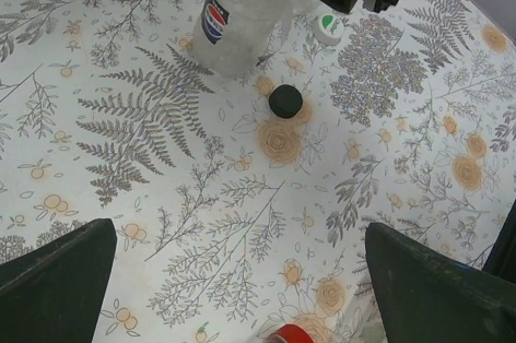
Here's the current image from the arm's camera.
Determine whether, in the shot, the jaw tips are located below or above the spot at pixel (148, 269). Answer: Above
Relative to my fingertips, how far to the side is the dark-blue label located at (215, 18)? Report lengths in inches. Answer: 0.8 inches left
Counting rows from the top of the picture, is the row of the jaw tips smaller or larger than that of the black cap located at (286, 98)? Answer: Larger
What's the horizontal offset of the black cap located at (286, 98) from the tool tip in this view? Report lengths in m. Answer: 0.040 metres right
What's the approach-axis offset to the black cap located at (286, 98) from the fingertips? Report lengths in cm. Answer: ~22.8 centimetres
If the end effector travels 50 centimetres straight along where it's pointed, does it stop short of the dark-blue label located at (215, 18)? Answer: No
